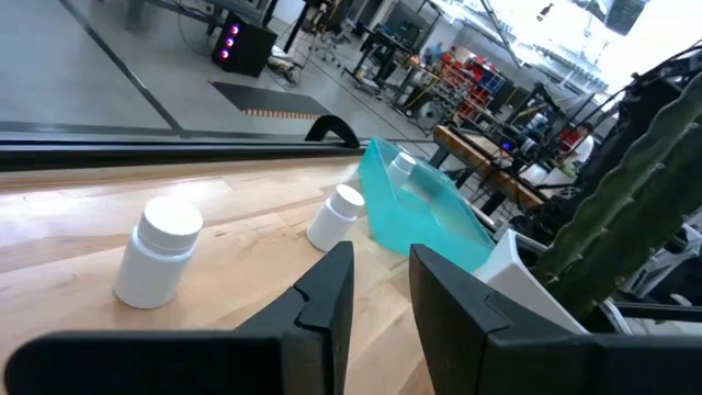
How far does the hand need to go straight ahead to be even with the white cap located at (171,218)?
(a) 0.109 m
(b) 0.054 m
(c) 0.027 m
a
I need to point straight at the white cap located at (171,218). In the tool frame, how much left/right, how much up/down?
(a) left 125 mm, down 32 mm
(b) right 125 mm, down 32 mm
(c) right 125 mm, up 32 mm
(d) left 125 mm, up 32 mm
a
